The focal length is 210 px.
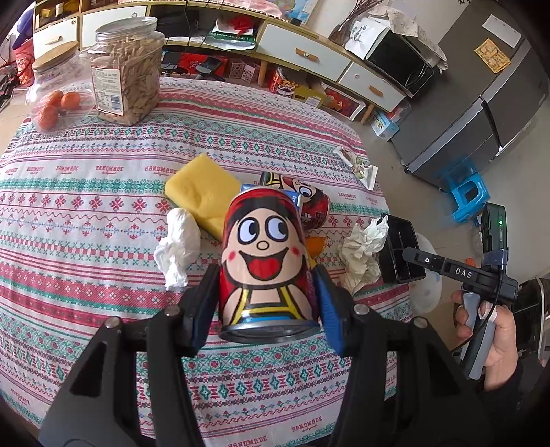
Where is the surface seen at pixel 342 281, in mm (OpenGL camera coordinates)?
(94, -79, -237)

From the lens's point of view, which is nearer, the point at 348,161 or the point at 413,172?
the point at 348,161

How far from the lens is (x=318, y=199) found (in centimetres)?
23.7

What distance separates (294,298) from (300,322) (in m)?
0.011

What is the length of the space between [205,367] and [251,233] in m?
0.149

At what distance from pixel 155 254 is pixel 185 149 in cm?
15.3

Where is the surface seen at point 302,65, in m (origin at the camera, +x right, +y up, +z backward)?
(0.184, 0.752, -0.849)

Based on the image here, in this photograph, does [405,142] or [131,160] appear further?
[405,142]

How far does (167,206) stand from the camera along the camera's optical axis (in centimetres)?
20.9

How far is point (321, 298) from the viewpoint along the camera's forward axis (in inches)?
3.66

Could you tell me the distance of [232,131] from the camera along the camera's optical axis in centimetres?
30.2

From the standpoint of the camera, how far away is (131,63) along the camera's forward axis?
16.1 centimetres

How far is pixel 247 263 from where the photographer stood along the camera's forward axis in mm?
95

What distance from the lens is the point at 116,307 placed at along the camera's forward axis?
0.145 meters

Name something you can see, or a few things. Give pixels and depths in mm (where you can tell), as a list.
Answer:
- yellow sponge (203, 192): 206 mm
- snack wrapper (358, 165)
- patterned tablecloth (85, 206): 171 mm
- white tissue wad (179, 247): 169 mm
- black plastic tray (400, 250)

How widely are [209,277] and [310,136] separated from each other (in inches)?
13.38

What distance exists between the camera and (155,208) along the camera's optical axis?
20.2cm
